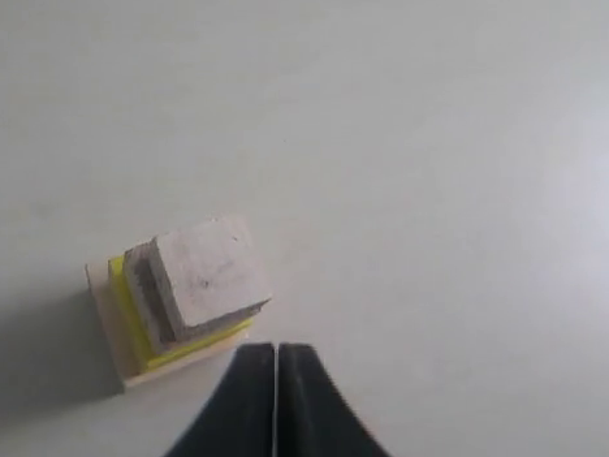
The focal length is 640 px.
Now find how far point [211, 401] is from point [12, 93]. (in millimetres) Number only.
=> 461
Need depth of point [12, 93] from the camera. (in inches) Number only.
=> 19.0
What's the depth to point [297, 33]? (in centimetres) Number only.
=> 56.3
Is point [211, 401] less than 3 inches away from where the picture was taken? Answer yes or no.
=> No
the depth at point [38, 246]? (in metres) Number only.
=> 0.459
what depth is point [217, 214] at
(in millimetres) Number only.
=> 501
